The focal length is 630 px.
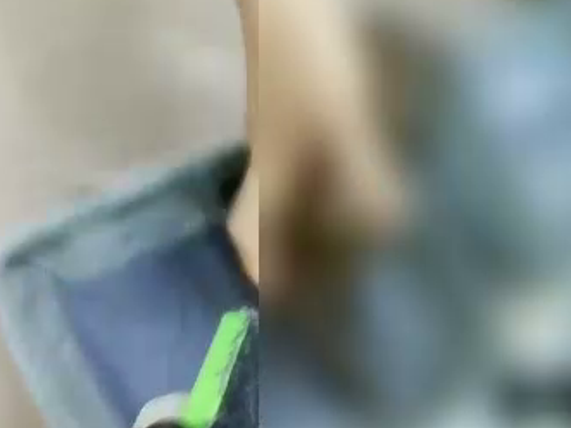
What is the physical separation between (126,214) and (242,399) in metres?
0.273

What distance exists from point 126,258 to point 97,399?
0.093m

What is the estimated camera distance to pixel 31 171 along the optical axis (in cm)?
39.2

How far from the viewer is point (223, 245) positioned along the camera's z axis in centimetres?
43.1

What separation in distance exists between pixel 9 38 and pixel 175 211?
0.563ft

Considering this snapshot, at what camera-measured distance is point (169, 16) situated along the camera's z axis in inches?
18.14

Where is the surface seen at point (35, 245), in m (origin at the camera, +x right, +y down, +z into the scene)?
(-0.139, 0.020, 0.330)

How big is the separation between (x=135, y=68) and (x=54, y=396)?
0.240 m

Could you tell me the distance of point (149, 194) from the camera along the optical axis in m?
0.369

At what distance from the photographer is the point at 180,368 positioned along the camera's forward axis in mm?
399

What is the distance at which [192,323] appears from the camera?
0.409 m

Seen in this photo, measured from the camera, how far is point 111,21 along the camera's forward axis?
43.9 centimetres

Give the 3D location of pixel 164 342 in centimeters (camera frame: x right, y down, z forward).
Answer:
(-7.9, 8.4, 39.9)

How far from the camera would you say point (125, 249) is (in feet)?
1.306

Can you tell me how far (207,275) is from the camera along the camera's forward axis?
42.1 centimetres

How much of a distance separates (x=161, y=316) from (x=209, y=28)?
0.225 meters

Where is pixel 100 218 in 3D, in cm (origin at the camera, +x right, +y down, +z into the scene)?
(-11.0, 0.4, 36.2)

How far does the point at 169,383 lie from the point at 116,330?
4.9 cm
